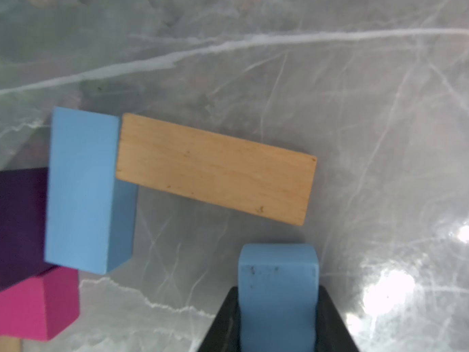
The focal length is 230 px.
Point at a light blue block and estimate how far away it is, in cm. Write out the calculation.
Location: (92, 202)
Opposite edges: (87, 271), (97, 113)
Apparent size = √((97 - 87)² + (271 - 113)²) = 158 px
Real size ≈ 6.0 cm
Depth = focal length · real size / apparent size = 230 · 6.0 / 158 = 8.7 cm
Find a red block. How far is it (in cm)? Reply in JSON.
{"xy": [31, 311], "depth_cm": 9.8}
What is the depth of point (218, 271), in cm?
10.4
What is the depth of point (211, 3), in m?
0.094
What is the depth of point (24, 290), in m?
0.097
